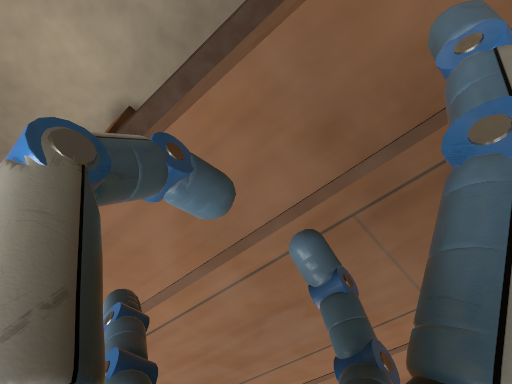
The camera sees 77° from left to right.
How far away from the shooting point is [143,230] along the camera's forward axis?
23.4cm

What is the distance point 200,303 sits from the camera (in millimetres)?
287

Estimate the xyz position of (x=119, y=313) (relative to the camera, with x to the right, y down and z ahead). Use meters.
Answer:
(-0.062, 0.055, 0.145)

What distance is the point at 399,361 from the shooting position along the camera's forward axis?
0.36 m

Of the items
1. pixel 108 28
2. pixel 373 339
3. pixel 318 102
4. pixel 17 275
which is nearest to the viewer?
pixel 17 275

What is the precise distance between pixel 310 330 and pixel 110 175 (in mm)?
293

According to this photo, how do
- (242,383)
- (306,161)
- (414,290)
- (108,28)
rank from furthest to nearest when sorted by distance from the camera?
1. (108,28)
2. (242,383)
3. (414,290)
4. (306,161)

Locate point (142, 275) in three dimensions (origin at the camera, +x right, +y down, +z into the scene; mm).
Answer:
(-93, 68, 263)

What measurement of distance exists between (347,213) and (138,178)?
175mm

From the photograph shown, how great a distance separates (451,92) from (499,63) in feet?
0.03

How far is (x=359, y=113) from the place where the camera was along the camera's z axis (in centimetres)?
18.4

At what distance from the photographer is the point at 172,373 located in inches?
14.26

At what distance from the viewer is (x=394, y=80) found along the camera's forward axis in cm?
17.4

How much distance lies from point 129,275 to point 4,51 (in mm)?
919

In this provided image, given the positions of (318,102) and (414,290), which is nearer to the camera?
(318,102)

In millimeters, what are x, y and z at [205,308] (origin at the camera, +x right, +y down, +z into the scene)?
(-46, 106, 292)

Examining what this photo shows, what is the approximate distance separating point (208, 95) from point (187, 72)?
1.865ft

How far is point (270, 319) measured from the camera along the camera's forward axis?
11.95 inches

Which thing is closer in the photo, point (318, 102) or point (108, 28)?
point (318, 102)

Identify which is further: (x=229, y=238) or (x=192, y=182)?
(x=229, y=238)

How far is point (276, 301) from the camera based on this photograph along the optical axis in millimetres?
287

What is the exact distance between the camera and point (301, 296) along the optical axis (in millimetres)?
284

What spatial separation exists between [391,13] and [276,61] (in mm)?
59
